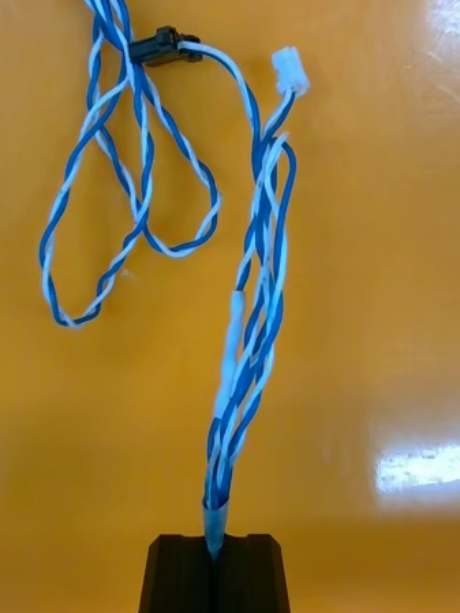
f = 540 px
(1) Please compare the point at [321, 122] and the point at [14, 520] and say which is nearer to the camera.
Solution: point at [321, 122]
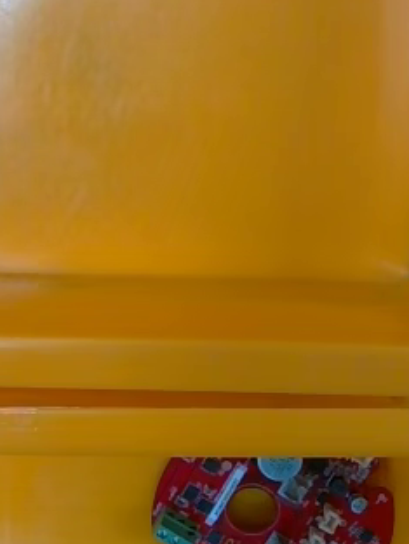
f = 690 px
(2) Please compare the point at [127, 367] and the point at [194, 153] and say which is nearer to the camera.
Solution: point at [127, 367]
